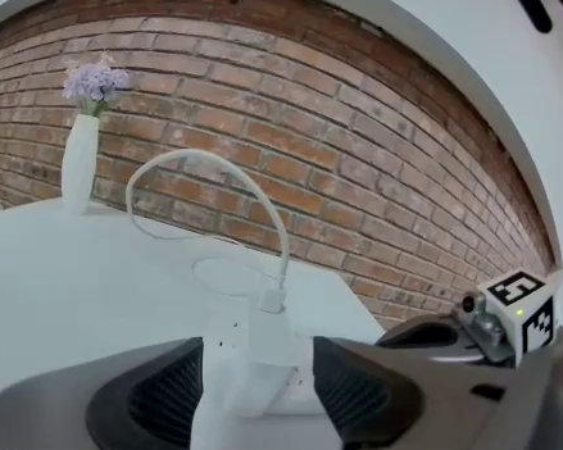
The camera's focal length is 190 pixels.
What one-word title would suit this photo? Gripper
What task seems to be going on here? The gripper seems to be handling a white plug-like object with a cable attached, on a white table.
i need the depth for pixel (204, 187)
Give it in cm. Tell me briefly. It's roughly 44.3 centimetres from the lens.
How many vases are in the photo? There is one vase.
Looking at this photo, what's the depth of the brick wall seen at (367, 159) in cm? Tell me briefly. Roughly 48.8 centimetres from the viewpoint.
